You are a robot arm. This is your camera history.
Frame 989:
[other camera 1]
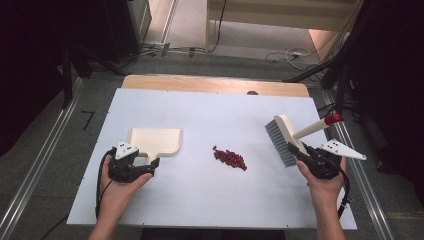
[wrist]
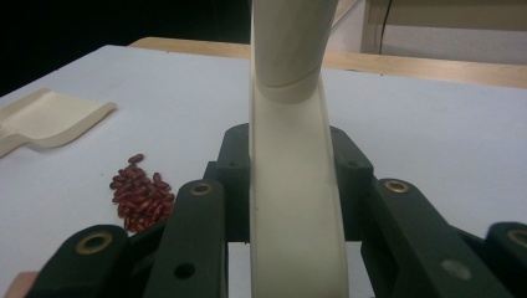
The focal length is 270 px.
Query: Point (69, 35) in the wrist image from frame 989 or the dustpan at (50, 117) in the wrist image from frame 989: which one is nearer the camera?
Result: The dustpan at (50, 117) in the wrist image from frame 989
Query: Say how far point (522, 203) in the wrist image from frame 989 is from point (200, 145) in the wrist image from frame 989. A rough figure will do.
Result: 29cm
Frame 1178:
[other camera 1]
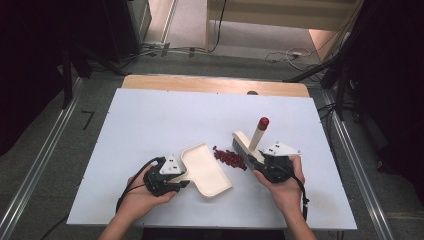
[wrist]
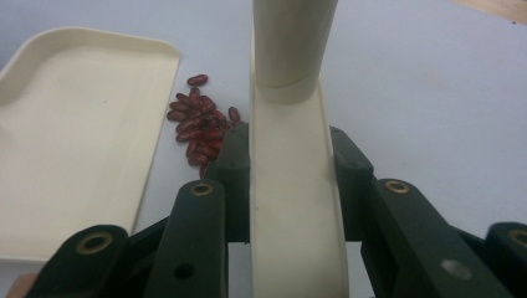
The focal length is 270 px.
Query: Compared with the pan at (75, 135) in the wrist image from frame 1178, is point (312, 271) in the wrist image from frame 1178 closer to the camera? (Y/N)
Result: Y
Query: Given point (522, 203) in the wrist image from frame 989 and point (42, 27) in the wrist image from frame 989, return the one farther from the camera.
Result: Point (42, 27) in the wrist image from frame 989
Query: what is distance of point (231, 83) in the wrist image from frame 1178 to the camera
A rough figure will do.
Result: 22cm
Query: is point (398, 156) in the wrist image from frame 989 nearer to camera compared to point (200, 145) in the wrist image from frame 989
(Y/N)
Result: Y
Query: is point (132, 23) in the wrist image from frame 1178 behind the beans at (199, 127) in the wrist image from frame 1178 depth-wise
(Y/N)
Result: Y
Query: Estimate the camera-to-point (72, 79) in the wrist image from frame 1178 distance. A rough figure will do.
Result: 21cm
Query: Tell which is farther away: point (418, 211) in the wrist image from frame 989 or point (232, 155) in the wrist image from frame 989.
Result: Point (232, 155) in the wrist image from frame 989
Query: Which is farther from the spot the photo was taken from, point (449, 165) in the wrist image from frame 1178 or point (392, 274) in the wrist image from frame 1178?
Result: Point (449, 165) in the wrist image from frame 1178
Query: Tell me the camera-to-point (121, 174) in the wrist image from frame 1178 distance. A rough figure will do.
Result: 18cm
